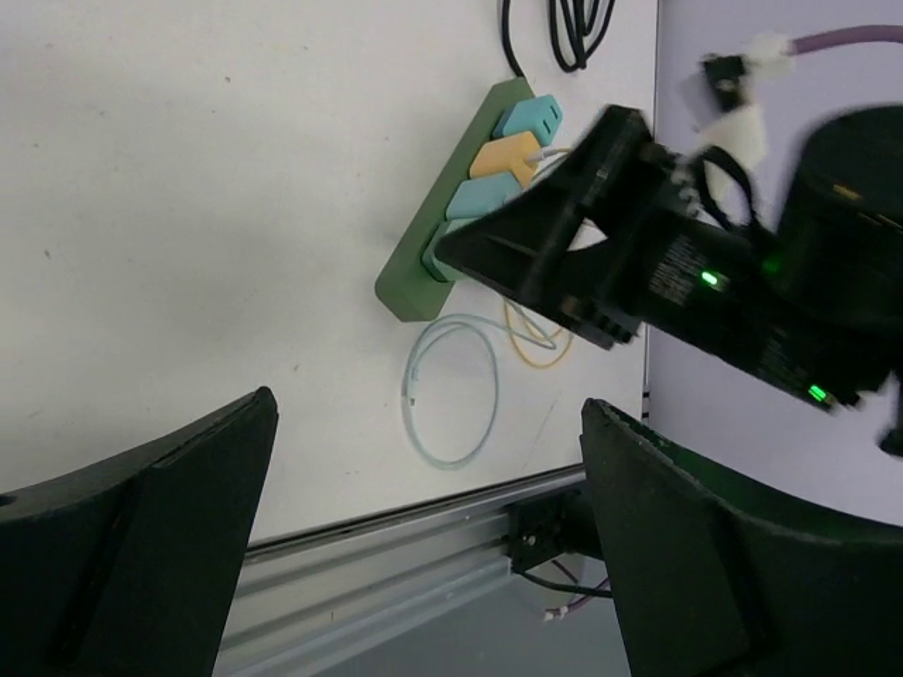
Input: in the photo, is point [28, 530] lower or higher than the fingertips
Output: lower
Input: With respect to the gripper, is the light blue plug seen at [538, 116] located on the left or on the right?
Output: right
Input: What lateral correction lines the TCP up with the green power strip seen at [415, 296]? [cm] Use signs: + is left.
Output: 2.1
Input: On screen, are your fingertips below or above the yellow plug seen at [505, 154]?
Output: below
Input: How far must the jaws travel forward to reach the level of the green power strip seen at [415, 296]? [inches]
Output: 7.9
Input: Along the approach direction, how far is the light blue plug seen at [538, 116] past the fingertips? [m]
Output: 0.338
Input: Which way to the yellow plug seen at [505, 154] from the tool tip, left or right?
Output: right
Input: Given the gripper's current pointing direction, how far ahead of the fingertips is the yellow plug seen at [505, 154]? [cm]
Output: 30.4
